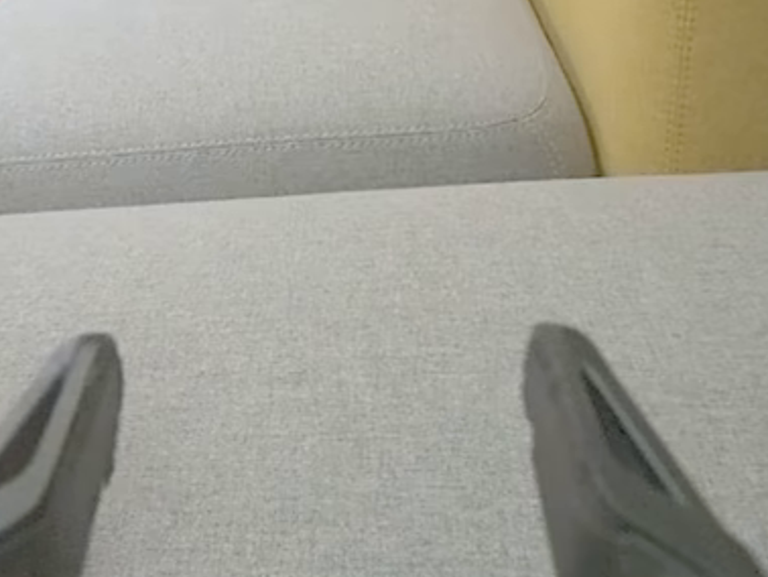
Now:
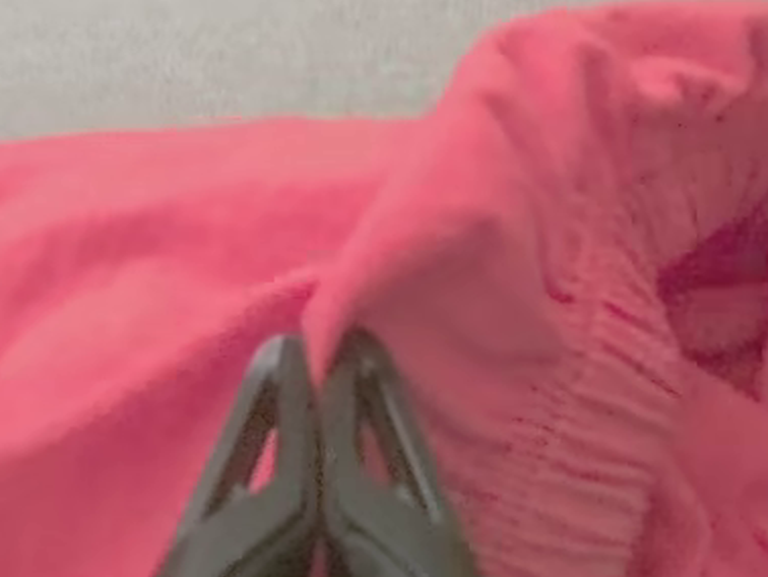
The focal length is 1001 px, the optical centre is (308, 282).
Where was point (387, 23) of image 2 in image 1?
[171, 286]
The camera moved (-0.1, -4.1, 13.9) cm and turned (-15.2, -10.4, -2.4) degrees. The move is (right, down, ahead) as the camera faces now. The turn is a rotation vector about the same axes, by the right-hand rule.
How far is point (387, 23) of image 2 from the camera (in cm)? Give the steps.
Same point in image 1: (171, 286)
Lens distortion: small
Without the rotation = (171, 286) rotated by (15.2, 10.4, 2.4) degrees = (359, 13)
Parallax in x = 359 − 387 = -28 px
Pixels from centre = 359 − 308 = 51 px
Depth = (focal length × move right − pixels from centre × move ahead) / parallax = (1001 × (-0.1) − 51 × 13.9) / (-28) = (-100.1 − 708.9) / (-28) = -809 / (-28) = 28.9 cm
